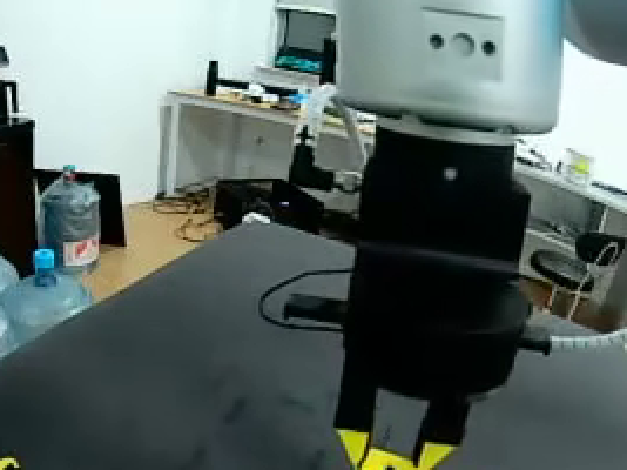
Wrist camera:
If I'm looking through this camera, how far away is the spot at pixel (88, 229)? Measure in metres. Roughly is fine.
about 1.9 metres
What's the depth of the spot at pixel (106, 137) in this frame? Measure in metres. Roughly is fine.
about 2.4 metres
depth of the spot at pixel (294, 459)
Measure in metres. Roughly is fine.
about 0.4 metres
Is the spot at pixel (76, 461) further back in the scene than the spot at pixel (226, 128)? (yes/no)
no
